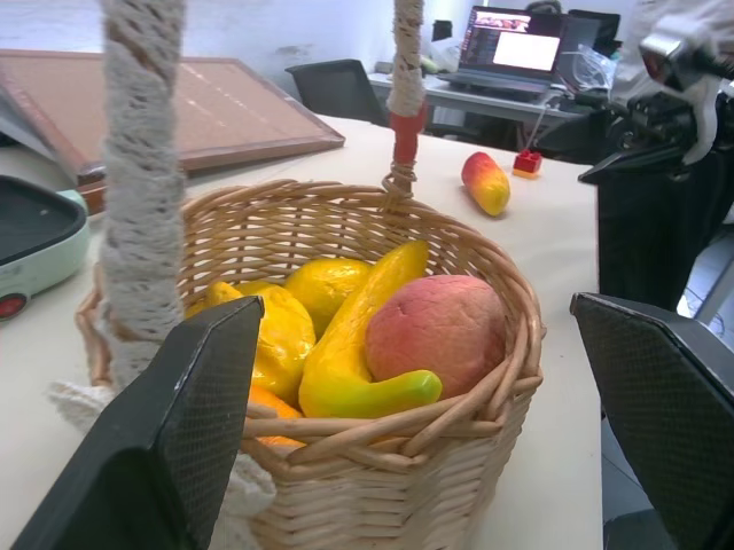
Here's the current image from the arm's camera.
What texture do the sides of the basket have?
Woven wicker
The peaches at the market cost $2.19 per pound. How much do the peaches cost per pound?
The peaches cost $2.19 per pound.
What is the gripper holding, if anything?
Nothing
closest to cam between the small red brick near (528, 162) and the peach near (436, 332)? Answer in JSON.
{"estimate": "peach"}
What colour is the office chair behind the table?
Black
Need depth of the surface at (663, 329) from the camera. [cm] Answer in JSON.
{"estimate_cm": 7.2}
